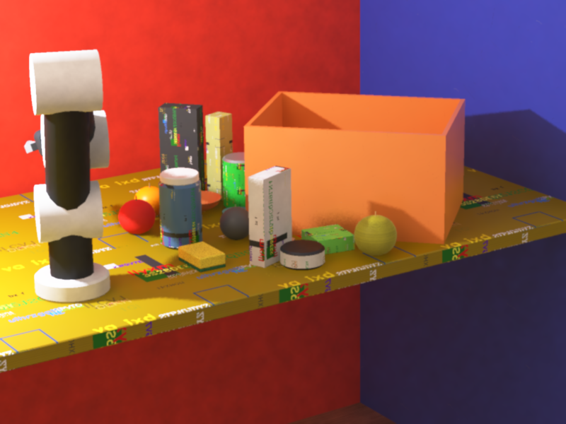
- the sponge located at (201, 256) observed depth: 306 centimetres
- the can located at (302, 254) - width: 8 centimetres
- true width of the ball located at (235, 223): 6 centimetres
